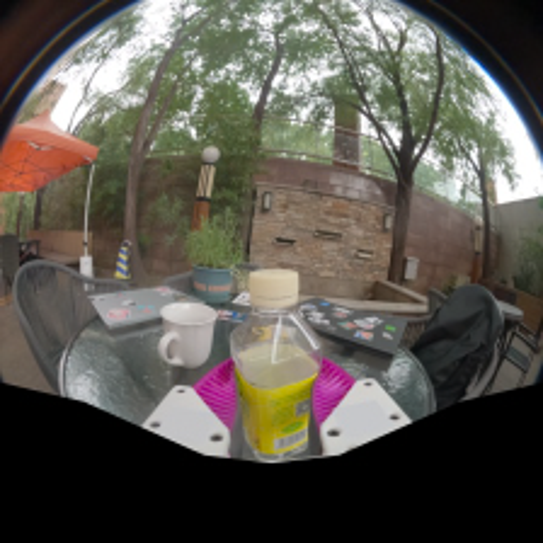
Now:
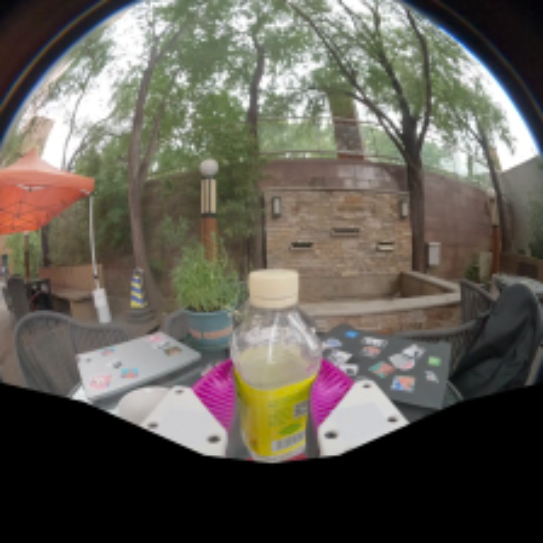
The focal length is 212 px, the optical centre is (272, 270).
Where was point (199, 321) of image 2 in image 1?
[206, 275]
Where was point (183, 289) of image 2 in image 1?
[197, 247]
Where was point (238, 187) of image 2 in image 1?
[235, 178]
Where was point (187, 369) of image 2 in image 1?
hidden
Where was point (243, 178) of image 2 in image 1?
[241, 169]
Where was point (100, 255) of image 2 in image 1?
[91, 224]
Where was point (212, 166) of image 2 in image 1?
[214, 153]
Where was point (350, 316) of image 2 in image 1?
hidden
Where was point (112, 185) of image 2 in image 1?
[113, 157]
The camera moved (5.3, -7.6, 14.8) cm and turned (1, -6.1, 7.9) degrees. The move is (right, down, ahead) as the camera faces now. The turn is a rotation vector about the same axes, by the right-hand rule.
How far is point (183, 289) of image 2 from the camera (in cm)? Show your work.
Same point in image 1: (197, 247)
Lens distortion: too large to triangulate
Estimated depth ≈ 50.3 cm
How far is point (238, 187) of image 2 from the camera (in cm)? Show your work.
Same point in image 1: (235, 178)
Lens distortion: too large to triangulate
Estimated depth ≈ 268.6 cm
